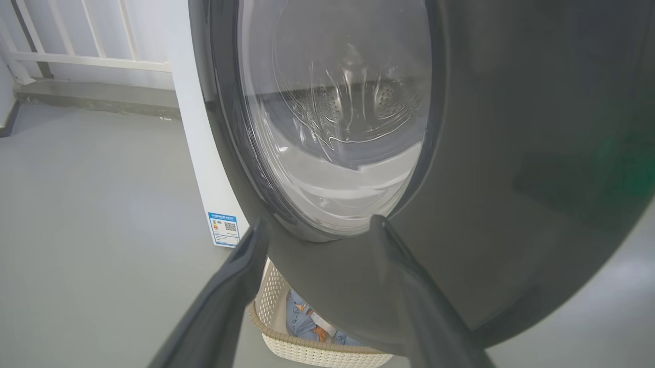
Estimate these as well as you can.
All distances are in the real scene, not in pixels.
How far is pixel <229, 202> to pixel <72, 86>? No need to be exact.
Around 141 cm

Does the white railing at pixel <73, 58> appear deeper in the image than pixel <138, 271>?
Yes

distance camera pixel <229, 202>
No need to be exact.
Around 54 cm

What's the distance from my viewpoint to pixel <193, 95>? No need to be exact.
Around 41 cm

